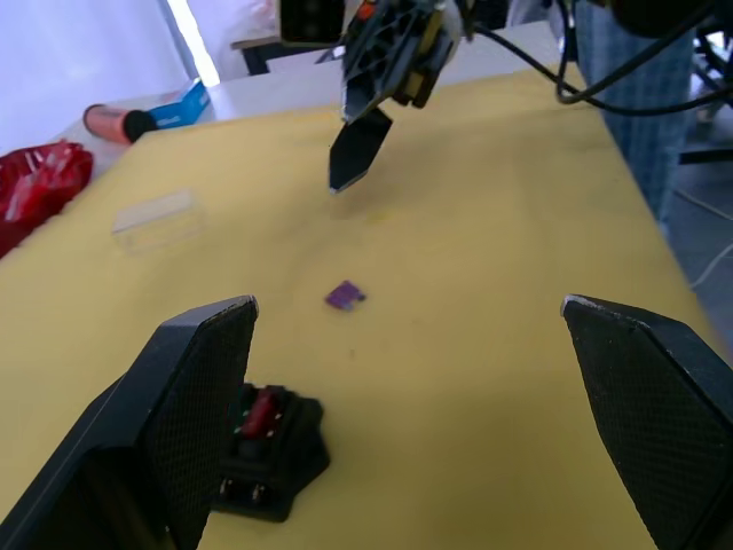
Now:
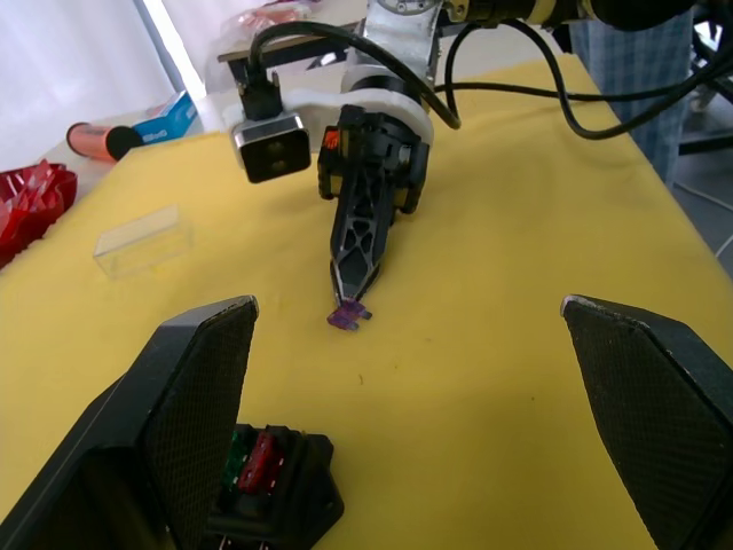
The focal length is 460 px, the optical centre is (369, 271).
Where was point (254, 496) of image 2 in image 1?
[254, 441]
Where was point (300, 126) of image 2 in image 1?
moved
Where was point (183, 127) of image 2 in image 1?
[196, 114]
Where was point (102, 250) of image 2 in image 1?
[119, 227]
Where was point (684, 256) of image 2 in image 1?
[651, 257]
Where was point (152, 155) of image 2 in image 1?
[166, 139]
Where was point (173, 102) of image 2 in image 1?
[187, 89]
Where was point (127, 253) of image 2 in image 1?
[142, 232]
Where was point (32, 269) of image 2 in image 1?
[51, 243]
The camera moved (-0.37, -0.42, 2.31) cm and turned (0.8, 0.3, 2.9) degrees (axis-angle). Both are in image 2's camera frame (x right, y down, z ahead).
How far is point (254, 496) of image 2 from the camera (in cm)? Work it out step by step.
Same point in image 1: (254, 441)
Lens distortion: small
With the camera's turn undone = (254, 441) rotated by (-0.8, -0.3, -2.9) degrees = (260, 454)
Parallax in y = 454 - 496 = -42 px
Pixels from centre = 454 - 271 = 183 px
Depth = (focal length * move down - pixels from centre * move ahead) / parallax = (460 * (-0.42) - 183 * 2.31) / (-42) = (-193.2 - 422.73) / (-42) = -615.93 / (-42) = 14.7 cm
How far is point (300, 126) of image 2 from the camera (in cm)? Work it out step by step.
Same point in image 1: it moved, so can't triangulate
Depth by eye ≈ 25.8 cm
